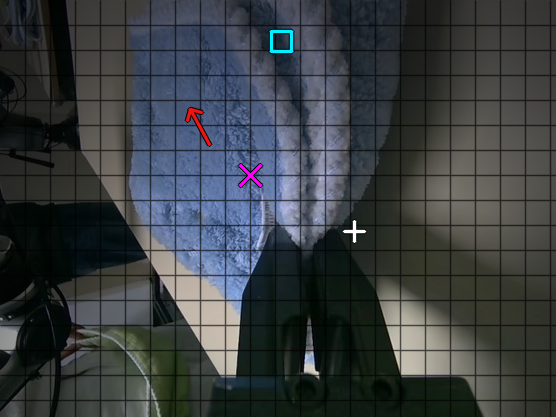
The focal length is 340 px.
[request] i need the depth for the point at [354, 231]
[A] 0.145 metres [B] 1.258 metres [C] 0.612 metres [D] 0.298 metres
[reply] [A] 0.145 metres
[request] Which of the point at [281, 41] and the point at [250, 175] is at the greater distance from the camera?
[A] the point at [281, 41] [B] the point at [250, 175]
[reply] [B] the point at [250, 175]
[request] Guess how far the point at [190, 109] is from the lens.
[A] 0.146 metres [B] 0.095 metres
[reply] [A] 0.146 metres
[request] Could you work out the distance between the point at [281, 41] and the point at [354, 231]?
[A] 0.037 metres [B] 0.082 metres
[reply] [B] 0.082 metres
